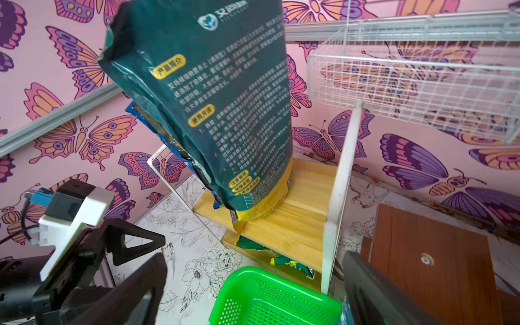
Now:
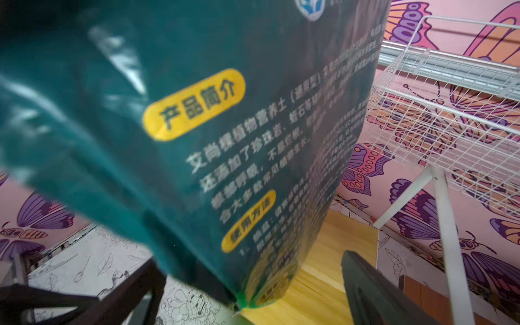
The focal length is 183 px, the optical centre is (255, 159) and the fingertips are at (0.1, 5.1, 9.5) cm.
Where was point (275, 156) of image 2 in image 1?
[207, 87]
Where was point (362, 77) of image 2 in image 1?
[271, 49]
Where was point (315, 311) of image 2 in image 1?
[297, 227]
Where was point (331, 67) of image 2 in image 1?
[232, 47]
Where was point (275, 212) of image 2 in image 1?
[216, 116]
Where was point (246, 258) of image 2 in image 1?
[204, 135]
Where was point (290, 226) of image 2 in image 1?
[232, 130]
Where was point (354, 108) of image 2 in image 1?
[273, 68]
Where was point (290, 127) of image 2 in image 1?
[212, 75]
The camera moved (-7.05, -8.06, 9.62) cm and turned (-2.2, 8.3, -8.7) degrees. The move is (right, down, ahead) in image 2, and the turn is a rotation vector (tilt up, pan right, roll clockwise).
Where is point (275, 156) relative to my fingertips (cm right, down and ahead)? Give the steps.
Same point in image 1: (207, 87)
Lens distortion: small, but non-square pixels can throw off triangulation
Depth by eye ≈ 7.5 cm
Right of the camera = (x - centre x) · depth / focal length = (275 - 255) · 7.5 / 183 = 0.8 cm
Down from the camera = (y - centre y) · depth / focal length = (156 - 159) · 7.5 / 183 = -0.1 cm
Offset = (right, down, depth) - fingertips = (0.8, -0.1, 7.5) - (0.1, 5.1, 9.5) = (0.7, -5.2, -2.0) cm
Between the fingers? no
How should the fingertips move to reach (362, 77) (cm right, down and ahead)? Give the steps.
Same point in image 1: (271, 49)
Lens distortion: small
Without the rotation = (271, 49) rotated by (2.2, -8.3, 8.7) degrees = (262, 42)
Disparity in x = 262 - 362 = -100 px
Pixels from centre = 262 - 255 = 7 px
Depth = (focal length · move right - pixels from centre · move ahead) / disparity = (183 · (-7.05) - 7 · 9.62) / (-100) = (-1290.15 - 67.34) / (-100) = -1357.49 / (-100) = 13.6 cm
Right of the camera ≈ 8.0 cm
Down from the camera ≈ -5.7 cm
Offset = (right, down, depth) - fingertips = (8.0, -5.7, 13.6) - (0.1, 5.1, 9.5) = (7.9, -10.8, 4.1) cm
Between the fingers? no
